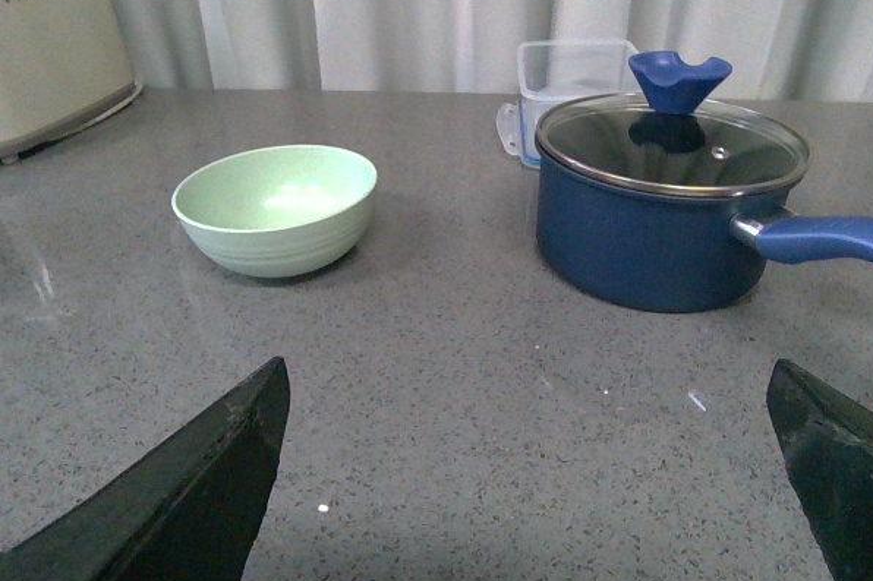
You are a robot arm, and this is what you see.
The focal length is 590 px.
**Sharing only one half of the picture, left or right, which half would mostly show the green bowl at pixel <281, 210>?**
Left.

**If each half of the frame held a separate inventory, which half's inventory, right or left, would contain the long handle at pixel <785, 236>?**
Right.

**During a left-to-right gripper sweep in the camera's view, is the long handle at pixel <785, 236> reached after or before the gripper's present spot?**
After.

